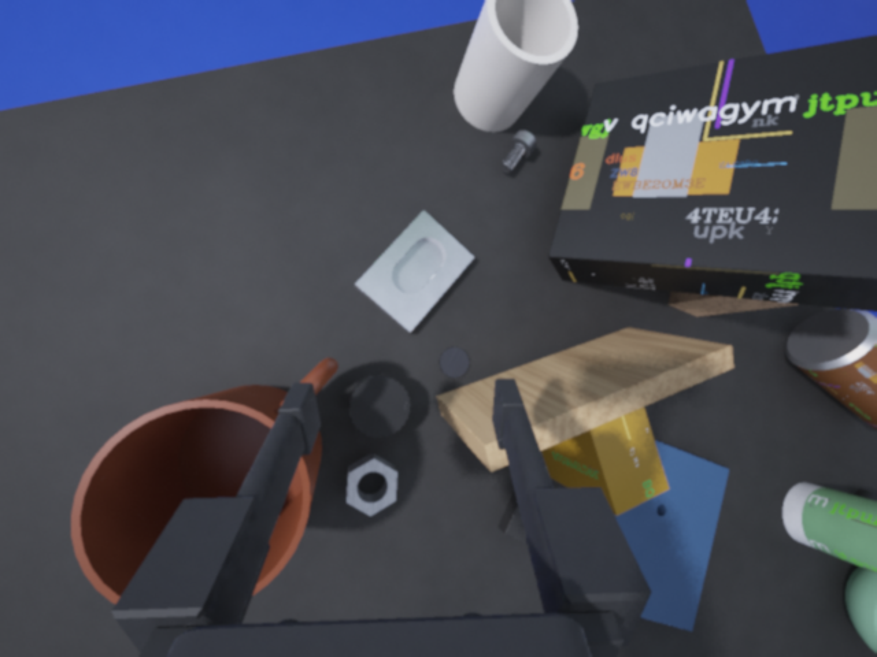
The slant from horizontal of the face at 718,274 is 89°.
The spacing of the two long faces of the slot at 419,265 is 1.0 inches.
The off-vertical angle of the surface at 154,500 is 0°.
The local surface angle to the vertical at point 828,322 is 0°.
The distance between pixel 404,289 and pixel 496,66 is 6.2 inches.
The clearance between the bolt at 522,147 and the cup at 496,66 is 0.4 inches.
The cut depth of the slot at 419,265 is 0.3 inches.
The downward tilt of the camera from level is 75°.
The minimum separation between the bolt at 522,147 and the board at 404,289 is 2.9 inches.
